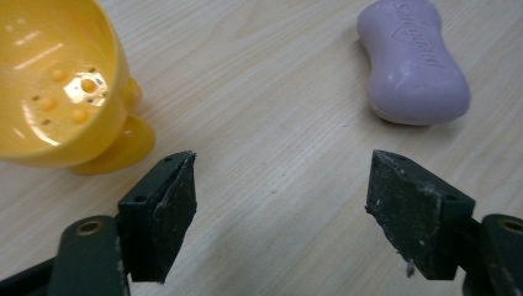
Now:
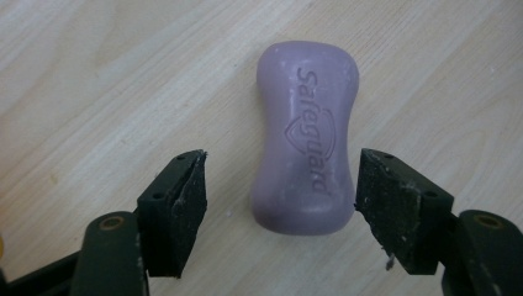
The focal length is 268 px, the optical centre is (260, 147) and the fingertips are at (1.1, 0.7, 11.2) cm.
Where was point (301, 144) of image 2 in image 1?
[408, 40]
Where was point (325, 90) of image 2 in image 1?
[417, 12]
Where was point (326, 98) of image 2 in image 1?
[419, 15]
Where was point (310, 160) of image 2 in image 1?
[419, 49]
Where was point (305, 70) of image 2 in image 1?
[398, 4]
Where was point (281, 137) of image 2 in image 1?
[390, 40]
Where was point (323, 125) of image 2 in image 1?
[422, 29]
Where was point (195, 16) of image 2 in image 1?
[313, 8]
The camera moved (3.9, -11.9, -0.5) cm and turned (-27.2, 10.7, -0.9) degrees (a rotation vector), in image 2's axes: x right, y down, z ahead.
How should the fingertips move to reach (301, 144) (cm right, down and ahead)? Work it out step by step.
Match in image 1: (408, 40)
Lens distortion: small
Corrected for the turn = (408, 40) rotated by (27.2, -10.7, 0.9) degrees = (392, -133)
Shift in y = -133 - 144 = -277 px
Pixels from centre = -133 - 147 = -280 px
Depth = (focal length * move down - pixels from centre * move ahead) / shift = (268 * (-11.9) - (-280) * (-0.5)) / (-277) = (-3189.2 - 140) / (-277) = -3329.2 / (-277) = 12.0 cm
Right of the camera = (x - centre x) * depth / focal length = (301 - 260) * 12.0 / 268 = 1.8 cm
Down from the camera = (y - centre y) * depth / focal length = (144 - 147) * 12.0 / 268 = -0.1 cm
Offset = (right, down, depth) - fingertips = (1.8, -0.1, 12.0) - (1.1, 0.7, 11.2) = (0.7, -0.8, 0.8) cm
Is that point where the fingertips would close? maybe
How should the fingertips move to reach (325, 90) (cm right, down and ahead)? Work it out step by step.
Match in image 1: (417, 12)
Lens distortion: small
Corrected for the turn = (417, 12) rotated by (27.2, -10.7, 0.9) degrees = (413, -181)
Shift in y = -181 - 90 = -271 px
Pixels from centre = -181 - 147 = -328 px
Depth = (focal length * move down - pixels from centre * move ahead) / shift = (268 * (-11.9) - (-328) * (-0.5)) / (-271) = (-3189.2 - 164) / (-271) = -3353.2 / (-271) = 12.4 cm
Right of the camera = (x - centre x) * depth / focal length = (325 - 260) * 12.4 / 268 = 3.0 cm
Down from the camera = (y - centre y) * depth / focal length = (90 - 147) * 12.4 / 268 = -2.6 cm
Offset = (right, down, depth) - fingertips = (3.0, -2.6, 12.4) - (1.1, 0.7, 11.2) = (1.9, -3.3, 1.2) cm
Is that point where the fingertips would close? no
